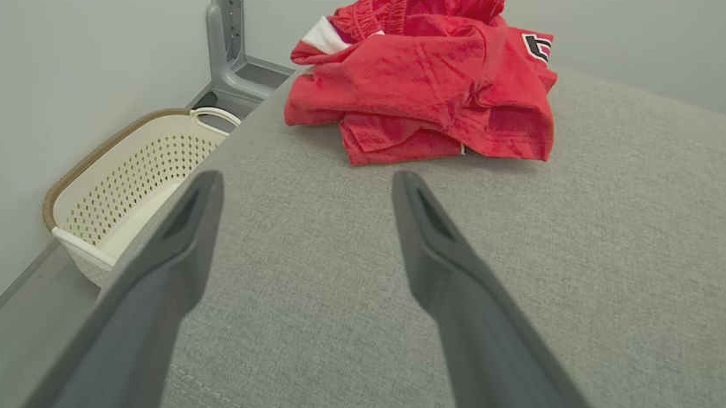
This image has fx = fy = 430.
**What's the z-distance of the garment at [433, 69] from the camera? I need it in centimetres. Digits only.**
28.9

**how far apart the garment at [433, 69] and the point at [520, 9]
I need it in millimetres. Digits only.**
572

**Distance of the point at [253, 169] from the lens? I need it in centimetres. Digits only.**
32.5

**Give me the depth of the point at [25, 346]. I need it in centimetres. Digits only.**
50.2

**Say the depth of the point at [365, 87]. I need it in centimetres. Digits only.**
29.6

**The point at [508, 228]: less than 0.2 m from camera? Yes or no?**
no

